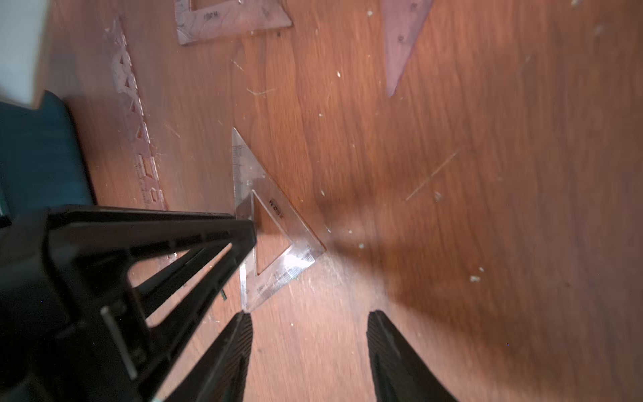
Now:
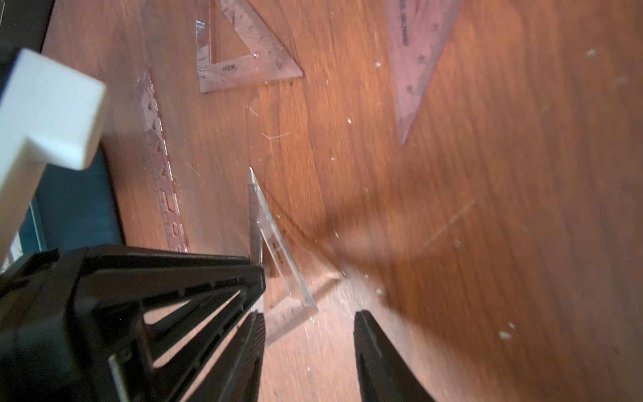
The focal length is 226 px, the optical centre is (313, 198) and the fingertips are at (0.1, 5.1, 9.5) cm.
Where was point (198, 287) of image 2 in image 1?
[188, 239]
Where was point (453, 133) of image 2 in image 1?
[440, 86]
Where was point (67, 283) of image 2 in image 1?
[36, 233]
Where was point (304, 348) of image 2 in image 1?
[288, 305]
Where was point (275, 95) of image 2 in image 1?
[261, 47]
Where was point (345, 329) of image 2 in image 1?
[328, 285]
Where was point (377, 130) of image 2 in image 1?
[367, 83]
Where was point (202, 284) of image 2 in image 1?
[192, 235]
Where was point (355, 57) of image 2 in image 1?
[347, 5]
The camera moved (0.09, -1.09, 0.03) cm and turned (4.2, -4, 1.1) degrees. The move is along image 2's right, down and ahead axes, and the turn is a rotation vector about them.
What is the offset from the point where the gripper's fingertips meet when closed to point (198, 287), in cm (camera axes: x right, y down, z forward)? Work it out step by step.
Same point in image 1: (188, 239)
Lens distortion: small, but non-square pixels can throw off triangulation
Estimated depth ≈ 10.7 cm
Right of the camera ≈ -5.5 cm
Down from the camera ≈ 4.0 cm
Offset = (right, down, depth) - fingertips = (-5.5, 4.0, 10.7) - (0.1, 5.1, 9.5) = (-5.6, -1.1, 1.2) cm
Between the fingers? no
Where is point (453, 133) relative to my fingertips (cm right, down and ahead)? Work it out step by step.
Same point in image 1: (440, 86)
Lens distortion: small, but non-square pixels can throw off triangulation
Estimated depth ≈ 7.8 cm
Right of the camera ≈ 4.9 cm
Down from the camera ≈ -2.1 cm
Offset = (right, down, depth) - fingertips = (4.9, -2.1, 7.8) - (0.1, 5.1, 9.5) = (4.8, -7.2, -1.7) cm
Between the fingers? no
